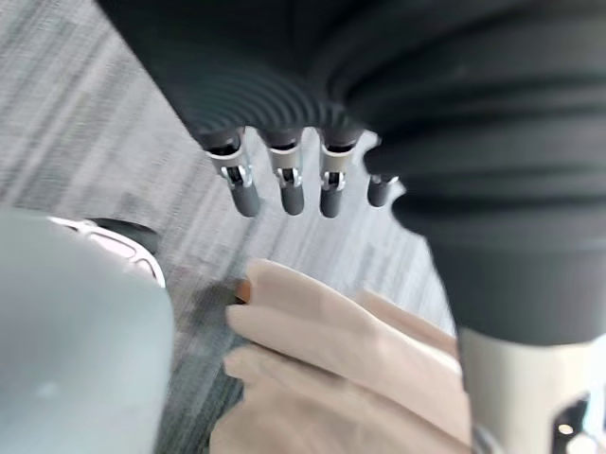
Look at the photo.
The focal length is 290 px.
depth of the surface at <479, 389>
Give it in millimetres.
That's 83 mm.
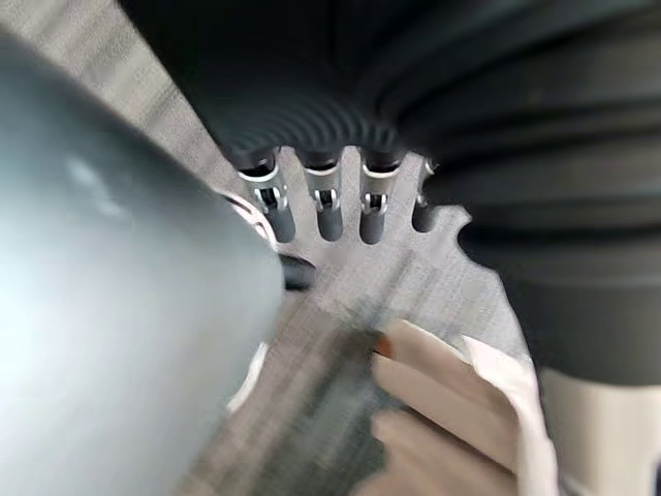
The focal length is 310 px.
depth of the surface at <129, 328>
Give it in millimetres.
That's 71 mm.
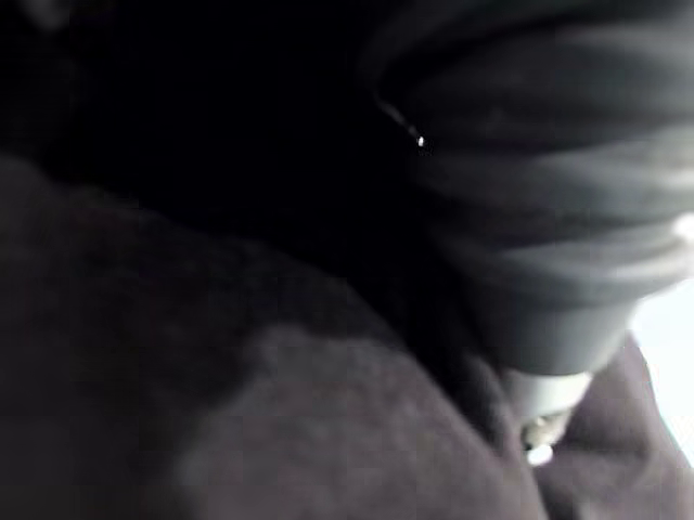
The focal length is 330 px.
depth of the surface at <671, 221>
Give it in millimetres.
That's 69 mm.
